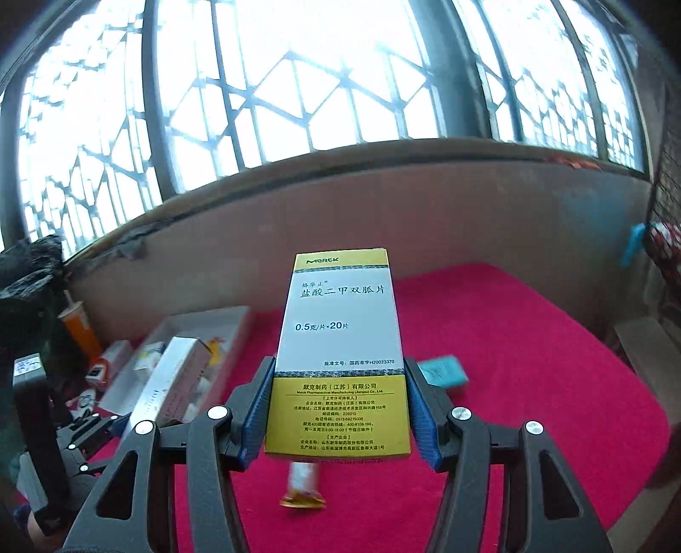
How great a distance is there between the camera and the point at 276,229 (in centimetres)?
51.0

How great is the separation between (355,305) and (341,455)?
0.070m

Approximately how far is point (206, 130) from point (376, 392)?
79.3cm

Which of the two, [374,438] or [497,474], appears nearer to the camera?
[374,438]

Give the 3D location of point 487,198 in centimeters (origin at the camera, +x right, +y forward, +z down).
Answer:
(36.4, 52.8, -23.2)

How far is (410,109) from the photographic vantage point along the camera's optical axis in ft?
2.037

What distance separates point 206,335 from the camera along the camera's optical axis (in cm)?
52.5

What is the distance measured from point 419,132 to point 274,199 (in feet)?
1.687

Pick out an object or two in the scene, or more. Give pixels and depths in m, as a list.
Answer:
- medicine box (341,340): 0.113 m

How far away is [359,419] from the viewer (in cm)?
8.9

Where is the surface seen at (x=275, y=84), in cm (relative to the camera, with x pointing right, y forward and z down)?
(-17.4, 55.1, -59.6)

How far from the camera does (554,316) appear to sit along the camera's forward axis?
33.9 centimetres

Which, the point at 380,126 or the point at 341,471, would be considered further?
the point at 380,126

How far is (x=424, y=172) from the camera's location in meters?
0.494

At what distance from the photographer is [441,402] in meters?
0.079

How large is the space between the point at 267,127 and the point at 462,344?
710mm

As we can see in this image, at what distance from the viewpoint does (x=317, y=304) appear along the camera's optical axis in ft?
0.430

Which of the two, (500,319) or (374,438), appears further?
(500,319)
